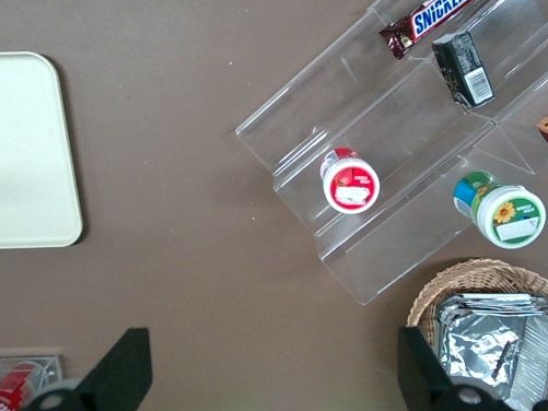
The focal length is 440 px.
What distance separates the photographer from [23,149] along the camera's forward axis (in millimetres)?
596

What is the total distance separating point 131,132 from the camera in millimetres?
582

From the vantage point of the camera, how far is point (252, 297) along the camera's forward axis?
65.0cm

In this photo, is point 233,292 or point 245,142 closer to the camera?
point 245,142

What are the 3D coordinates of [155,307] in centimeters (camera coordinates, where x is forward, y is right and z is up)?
(66.3, -17.2, -15.0)

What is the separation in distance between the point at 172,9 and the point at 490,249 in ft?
1.79

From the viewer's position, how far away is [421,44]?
1.648ft

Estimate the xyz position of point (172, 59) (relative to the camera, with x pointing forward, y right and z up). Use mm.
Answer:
(547, -128, 184)

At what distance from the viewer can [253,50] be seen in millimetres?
541

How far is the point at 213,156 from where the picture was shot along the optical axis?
0.59 meters

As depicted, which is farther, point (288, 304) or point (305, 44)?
point (288, 304)

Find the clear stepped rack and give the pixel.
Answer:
(428, 141)

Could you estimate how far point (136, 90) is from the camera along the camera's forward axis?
1.847ft

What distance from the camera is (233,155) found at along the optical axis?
0.58m

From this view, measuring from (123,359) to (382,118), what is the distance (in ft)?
1.62

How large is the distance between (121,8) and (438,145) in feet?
1.43

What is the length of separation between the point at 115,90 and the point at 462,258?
53.2 centimetres

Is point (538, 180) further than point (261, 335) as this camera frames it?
No
